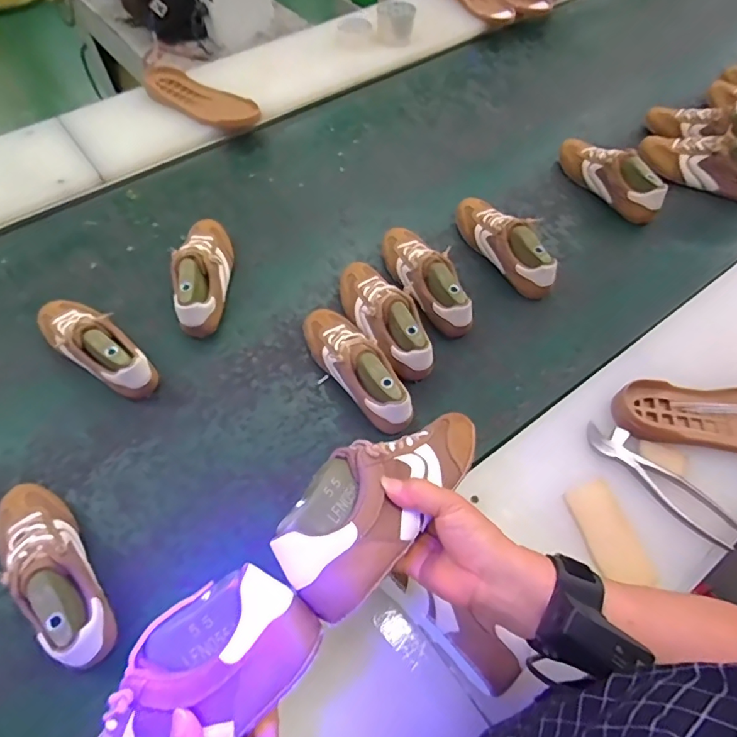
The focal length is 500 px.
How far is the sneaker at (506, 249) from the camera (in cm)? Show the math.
Edge pixels: (464, 199), (553, 284)
Actual size across the view ≈ 21.2 cm
Apparent size = √((553 - 464)² + (284 - 199)²) = 123 px
Depth = focal length · actual size / apparent size = 500 · 21.2 / 123 = 86.2 cm
